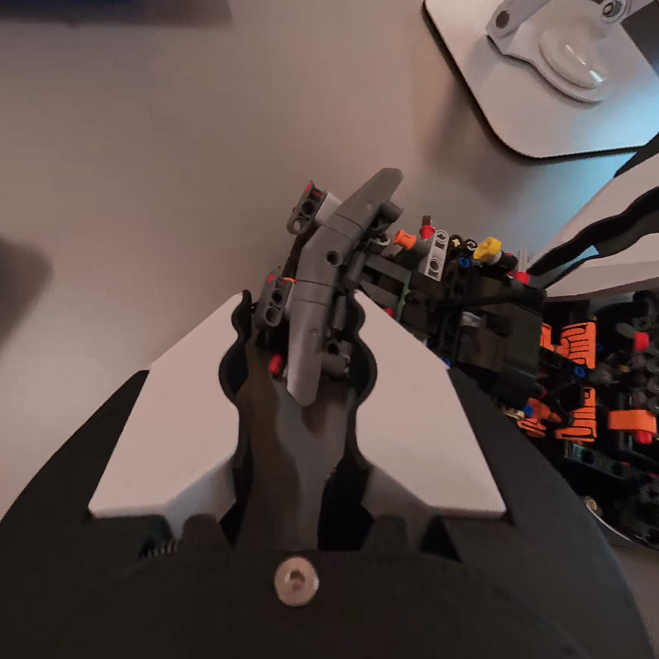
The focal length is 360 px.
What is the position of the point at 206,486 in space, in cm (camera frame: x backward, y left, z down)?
(-6.5, 2.3, 2.9)

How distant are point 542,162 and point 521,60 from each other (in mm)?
97

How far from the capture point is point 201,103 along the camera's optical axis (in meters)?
0.194

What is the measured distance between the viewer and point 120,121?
17.4 cm

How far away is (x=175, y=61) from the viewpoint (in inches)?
7.74

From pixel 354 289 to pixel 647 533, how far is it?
0.152m

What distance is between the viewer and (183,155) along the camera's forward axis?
18.0 centimetres

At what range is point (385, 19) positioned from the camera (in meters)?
0.270

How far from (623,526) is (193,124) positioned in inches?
10.80

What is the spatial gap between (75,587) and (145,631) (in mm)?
15

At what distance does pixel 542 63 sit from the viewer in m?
0.298

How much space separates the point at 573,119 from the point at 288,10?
226 millimetres

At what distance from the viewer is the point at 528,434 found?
0.522ft

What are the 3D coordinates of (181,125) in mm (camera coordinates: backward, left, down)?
(-185, 80, -108)

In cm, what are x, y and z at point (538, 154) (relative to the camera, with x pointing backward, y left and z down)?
(-26.6, -14.4, -12.2)

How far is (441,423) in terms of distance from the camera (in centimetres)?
8.0

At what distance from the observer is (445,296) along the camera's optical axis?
0.510 ft

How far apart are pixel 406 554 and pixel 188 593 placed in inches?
1.21
